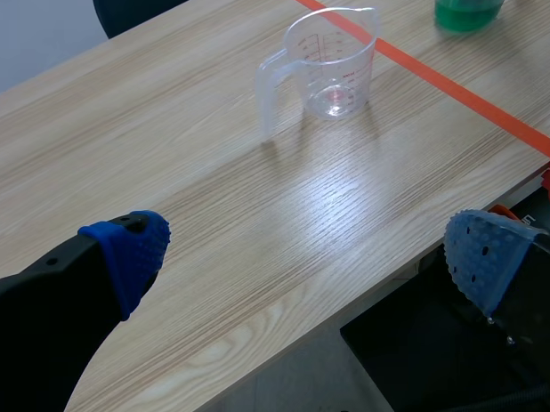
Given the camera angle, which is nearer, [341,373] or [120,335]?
[120,335]

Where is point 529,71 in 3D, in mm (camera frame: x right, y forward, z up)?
(278, 376, 147)

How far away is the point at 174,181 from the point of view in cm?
39.0

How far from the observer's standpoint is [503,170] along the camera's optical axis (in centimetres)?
31.8

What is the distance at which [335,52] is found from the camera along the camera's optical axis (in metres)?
0.391

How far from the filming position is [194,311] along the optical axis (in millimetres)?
302

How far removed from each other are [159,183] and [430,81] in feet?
1.078

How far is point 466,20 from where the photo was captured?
0.418 metres

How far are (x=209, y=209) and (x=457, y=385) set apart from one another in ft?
1.216

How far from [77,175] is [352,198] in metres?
0.328

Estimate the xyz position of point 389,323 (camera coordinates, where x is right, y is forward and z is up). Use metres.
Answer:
(0.159, 0.480, -0.164)

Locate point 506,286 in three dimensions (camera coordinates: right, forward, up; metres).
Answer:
(0.056, 0.083, -0.020)

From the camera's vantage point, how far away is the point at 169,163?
0.408m

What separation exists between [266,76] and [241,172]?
0.100m

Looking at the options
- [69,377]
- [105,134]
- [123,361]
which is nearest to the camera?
[69,377]

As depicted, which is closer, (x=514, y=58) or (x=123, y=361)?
(x=123, y=361)

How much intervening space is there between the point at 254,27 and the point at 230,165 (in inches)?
10.78

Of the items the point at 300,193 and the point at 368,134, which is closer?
the point at 300,193

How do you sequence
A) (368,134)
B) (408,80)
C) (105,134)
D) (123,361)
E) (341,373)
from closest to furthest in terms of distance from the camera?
(123,361), (368,134), (408,80), (105,134), (341,373)

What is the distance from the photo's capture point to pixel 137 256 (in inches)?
3.70

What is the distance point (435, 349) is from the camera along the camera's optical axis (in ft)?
1.473

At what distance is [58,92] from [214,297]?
0.443 meters

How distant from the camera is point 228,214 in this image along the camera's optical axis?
13.85 inches
